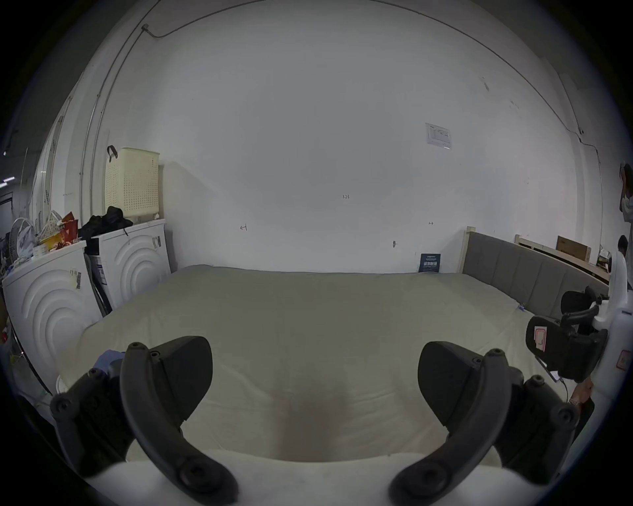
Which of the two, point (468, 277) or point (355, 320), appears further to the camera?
point (468, 277)

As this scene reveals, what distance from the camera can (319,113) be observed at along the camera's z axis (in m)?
0.94

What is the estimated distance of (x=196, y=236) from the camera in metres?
1.14

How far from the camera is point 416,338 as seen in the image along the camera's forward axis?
520 millimetres

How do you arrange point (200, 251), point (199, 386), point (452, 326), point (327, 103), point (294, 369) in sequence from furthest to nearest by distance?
point (200, 251) > point (327, 103) > point (452, 326) > point (294, 369) > point (199, 386)

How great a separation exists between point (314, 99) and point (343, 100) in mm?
187

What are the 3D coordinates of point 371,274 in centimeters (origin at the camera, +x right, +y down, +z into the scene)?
(33.0, 12.8, 110.6)

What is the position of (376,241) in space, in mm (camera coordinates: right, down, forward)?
(383, -79, 1151)

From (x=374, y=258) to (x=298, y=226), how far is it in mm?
527

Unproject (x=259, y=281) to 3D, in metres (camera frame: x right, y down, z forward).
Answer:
(-0.307, 0.149, 0.964)

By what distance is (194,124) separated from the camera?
0.93 meters

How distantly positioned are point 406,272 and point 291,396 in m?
1.12

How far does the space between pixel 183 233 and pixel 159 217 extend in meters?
0.28

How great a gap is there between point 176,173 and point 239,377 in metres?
1.37

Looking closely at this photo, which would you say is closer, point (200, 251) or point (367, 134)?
point (367, 134)

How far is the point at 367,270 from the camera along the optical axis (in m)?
1.20

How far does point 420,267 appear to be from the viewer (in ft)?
3.91

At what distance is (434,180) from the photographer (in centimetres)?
103.6

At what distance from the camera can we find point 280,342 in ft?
1.71

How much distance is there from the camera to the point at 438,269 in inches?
47.06

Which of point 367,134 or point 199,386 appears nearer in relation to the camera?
point 199,386

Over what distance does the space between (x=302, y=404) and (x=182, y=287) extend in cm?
84.1

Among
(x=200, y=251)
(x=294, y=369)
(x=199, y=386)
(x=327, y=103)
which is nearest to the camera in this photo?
(x=199, y=386)
